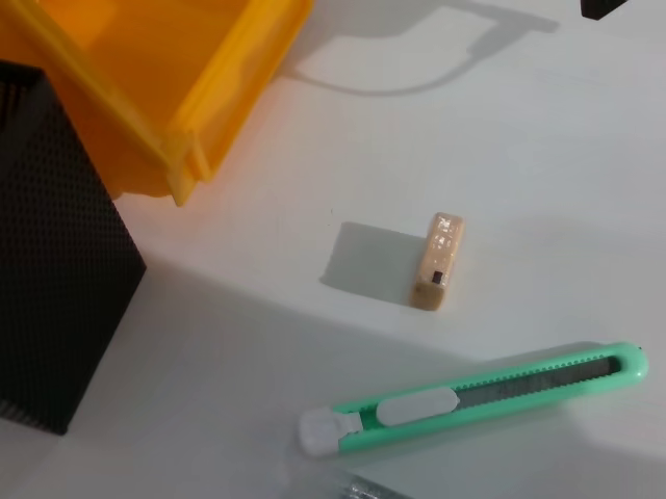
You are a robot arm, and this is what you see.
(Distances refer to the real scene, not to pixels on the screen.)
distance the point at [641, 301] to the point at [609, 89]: 0.110 m.
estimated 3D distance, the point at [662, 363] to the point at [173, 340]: 0.183 m.
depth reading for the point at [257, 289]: 0.252 m.
